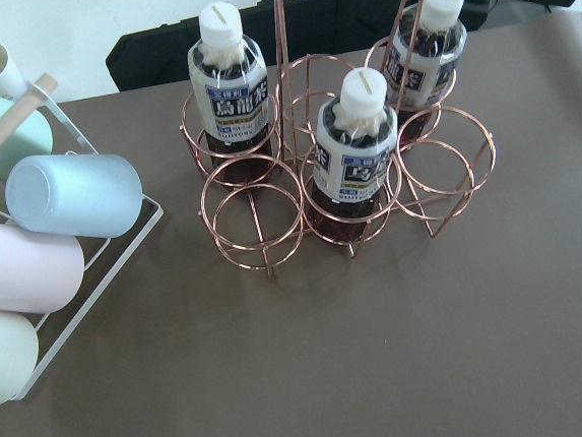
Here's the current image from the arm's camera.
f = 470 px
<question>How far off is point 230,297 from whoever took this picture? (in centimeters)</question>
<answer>48.5</answer>
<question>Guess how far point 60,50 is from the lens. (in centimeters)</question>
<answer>73.0</answer>
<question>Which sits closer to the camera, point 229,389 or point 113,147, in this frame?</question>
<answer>point 229,389</answer>
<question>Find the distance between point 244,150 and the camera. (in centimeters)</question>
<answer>43.8</answer>
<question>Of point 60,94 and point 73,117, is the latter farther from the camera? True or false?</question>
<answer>false</answer>
